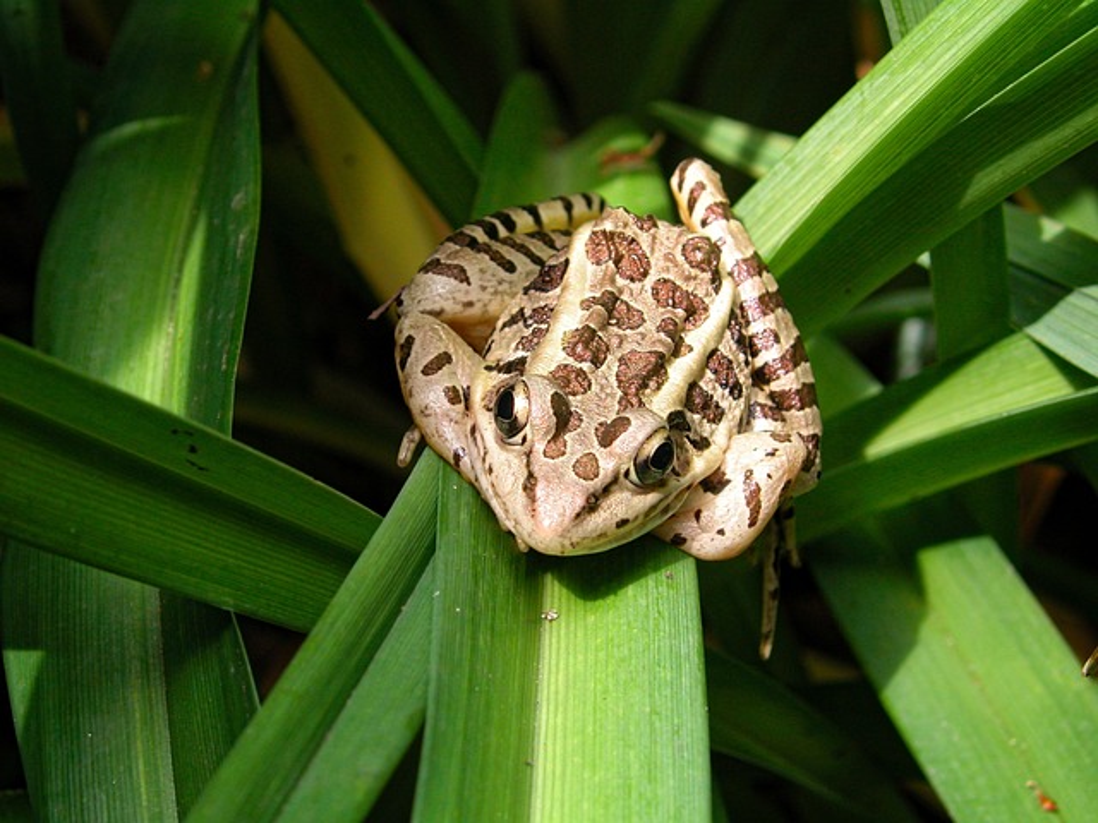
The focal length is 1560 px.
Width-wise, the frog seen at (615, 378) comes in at 4.4 cm.
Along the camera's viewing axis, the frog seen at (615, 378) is 15.7 cm out.
